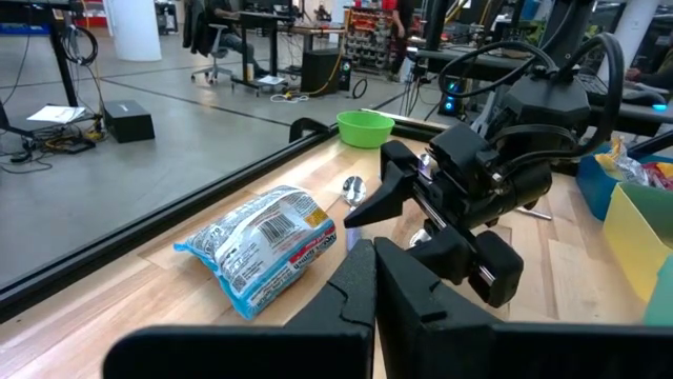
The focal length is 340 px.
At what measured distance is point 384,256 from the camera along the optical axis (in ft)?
0.297

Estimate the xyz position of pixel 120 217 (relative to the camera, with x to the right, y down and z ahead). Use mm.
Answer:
(-1199, 135, 1849)

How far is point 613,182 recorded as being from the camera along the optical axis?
481 millimetres

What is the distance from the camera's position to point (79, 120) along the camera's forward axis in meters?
2.770

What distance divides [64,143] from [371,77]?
3.917 m

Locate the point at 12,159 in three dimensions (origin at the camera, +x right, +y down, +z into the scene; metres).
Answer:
(-2.271, -0.230, 2.339)

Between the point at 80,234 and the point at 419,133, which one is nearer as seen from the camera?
the point at 419,133

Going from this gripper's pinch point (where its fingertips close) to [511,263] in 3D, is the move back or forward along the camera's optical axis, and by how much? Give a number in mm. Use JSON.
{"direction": "forward", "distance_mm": 141}

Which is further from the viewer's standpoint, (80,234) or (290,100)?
(290,100)

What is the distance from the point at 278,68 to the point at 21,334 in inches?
184.45

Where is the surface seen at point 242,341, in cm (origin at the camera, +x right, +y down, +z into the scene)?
(-1.0, 1.6, 3.6)

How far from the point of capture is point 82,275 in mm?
306

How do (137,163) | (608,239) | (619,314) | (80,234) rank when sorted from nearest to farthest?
(619,314) → (608,239) → (80,234) → (137,163)

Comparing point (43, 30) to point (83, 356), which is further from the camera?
point (43, 30)

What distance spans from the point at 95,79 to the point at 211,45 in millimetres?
1380

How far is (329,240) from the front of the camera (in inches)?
13.30

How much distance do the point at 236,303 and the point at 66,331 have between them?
0.401 ft

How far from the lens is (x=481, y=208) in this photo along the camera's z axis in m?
0.272

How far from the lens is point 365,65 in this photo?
194.46 inches

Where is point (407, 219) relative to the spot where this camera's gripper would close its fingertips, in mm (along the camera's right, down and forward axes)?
(80, 17, 344)

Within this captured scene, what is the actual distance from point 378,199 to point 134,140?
3.058 m

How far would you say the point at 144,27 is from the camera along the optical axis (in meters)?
4.589

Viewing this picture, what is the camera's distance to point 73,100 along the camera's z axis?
9.627ft

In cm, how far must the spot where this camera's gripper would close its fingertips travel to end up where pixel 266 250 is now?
20.2

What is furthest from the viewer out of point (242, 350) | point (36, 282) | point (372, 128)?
point (372, 128)

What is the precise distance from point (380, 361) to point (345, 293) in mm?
210

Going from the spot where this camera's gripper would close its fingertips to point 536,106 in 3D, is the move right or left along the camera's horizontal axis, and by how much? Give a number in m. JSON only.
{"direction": "right", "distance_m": 0.137}
